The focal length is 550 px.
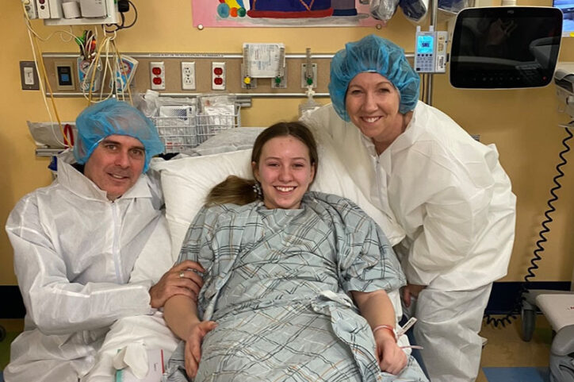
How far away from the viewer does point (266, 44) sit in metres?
2.55

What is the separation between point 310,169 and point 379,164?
0.26 m

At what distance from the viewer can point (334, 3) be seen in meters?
2.55

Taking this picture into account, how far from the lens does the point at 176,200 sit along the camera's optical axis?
78.8 inches

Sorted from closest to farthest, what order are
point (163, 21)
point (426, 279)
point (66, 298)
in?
point (66, 298) < point (426, 279) < point (163, 21)

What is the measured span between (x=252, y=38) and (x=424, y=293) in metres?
1.40

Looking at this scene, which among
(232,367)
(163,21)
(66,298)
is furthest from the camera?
(163,21)

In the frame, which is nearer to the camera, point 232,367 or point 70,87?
point 232,367

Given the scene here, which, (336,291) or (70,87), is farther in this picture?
(70,87)

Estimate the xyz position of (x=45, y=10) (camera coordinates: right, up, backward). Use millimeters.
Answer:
(-979, 730, -2232)

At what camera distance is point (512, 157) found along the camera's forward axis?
2.81 meters

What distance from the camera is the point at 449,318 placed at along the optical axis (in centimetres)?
206

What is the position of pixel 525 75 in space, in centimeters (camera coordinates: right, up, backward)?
(104, 50, -240)

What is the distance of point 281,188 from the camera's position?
1854mm

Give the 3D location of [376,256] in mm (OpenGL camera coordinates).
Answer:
(298, -218, -1821)

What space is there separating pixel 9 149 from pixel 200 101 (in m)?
1.01

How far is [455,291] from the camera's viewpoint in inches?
80.1

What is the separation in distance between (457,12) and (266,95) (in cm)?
94

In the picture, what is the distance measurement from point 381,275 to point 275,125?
64cm

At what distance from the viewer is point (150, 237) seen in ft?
6.64

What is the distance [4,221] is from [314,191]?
70.5 inches

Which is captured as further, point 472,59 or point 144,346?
point 472,59

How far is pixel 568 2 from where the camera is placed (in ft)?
8.23
